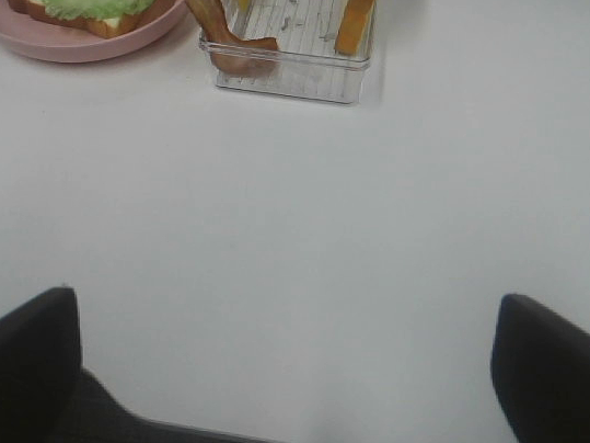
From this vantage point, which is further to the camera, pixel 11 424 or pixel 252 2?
pixel 252 2

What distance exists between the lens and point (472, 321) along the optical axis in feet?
1.145

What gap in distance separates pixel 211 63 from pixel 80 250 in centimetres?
17.2

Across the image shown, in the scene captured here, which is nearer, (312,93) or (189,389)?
(189,389)

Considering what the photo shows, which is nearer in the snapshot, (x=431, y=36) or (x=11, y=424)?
(x=11, y=424)

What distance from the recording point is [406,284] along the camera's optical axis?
0.360 metres

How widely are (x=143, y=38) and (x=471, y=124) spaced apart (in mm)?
277

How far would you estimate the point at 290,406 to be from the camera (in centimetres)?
32.0

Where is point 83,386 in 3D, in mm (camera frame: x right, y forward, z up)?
(-121, 323, -94)

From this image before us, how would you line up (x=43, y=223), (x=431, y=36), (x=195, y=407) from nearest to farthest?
1. (x=195, y=407)
2. (x=43, y=223)
3. (x=431, y=36)

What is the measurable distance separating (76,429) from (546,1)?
52.7 cm

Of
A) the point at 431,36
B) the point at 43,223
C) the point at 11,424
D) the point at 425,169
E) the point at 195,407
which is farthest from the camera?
the point at 431,36

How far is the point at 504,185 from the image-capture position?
40.4 centimetres

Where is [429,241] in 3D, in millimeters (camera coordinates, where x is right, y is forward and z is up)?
(92, 378, -14)

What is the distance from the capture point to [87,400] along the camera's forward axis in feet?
1.048

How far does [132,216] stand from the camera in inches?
15.02

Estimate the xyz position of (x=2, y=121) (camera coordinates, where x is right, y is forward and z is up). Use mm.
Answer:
(-227, 423, 78)

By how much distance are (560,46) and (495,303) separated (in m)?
0.268

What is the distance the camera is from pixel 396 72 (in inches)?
18.23

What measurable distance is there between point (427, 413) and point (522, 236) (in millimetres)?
142

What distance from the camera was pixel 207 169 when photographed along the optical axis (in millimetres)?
404

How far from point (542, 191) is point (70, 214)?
33.7cm

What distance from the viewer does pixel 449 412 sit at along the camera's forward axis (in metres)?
0.321
